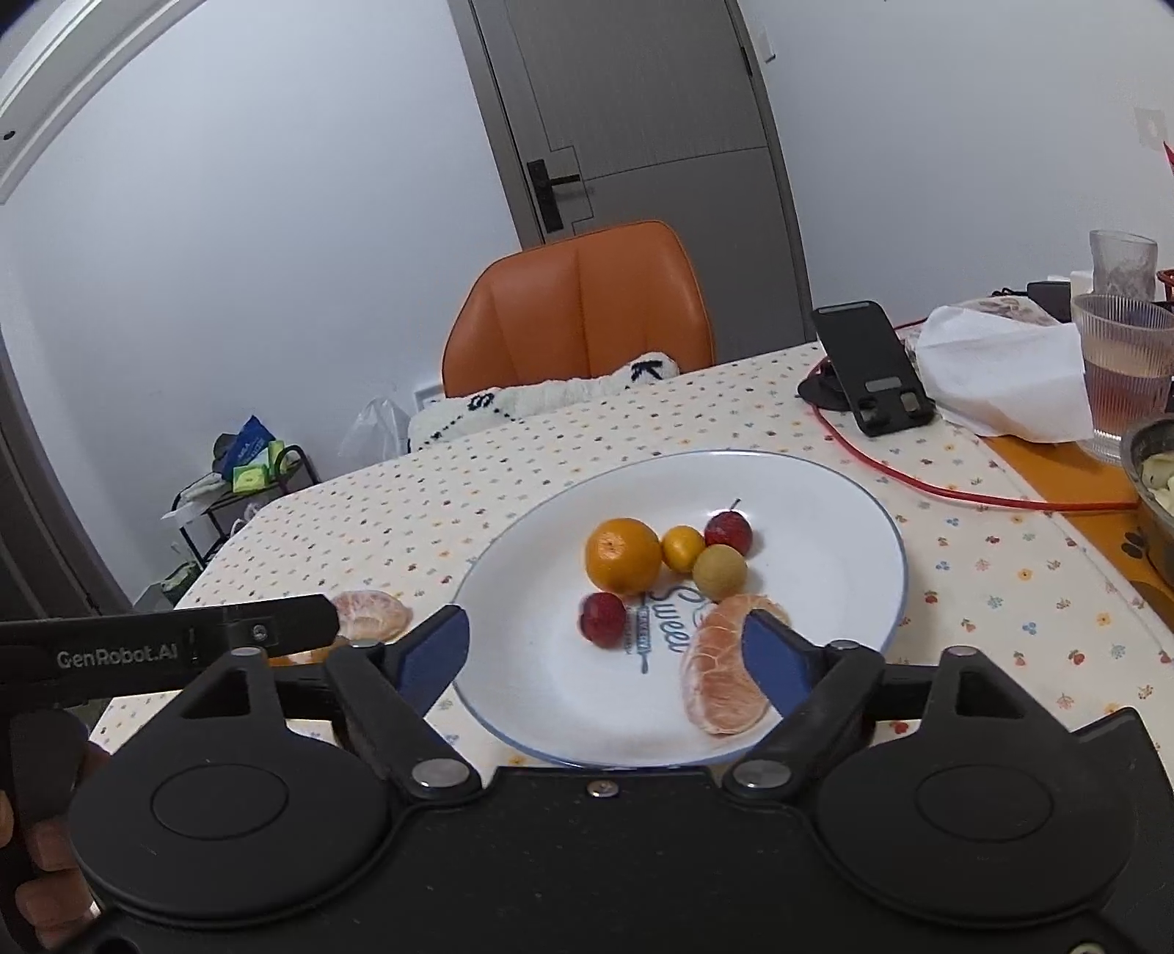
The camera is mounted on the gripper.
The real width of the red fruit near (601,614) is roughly 2.0 cm.
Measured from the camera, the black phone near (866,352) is 37.4 cm away.
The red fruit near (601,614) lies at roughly 23.8 cm from the camera.
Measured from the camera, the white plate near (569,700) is 22.5 cm away.
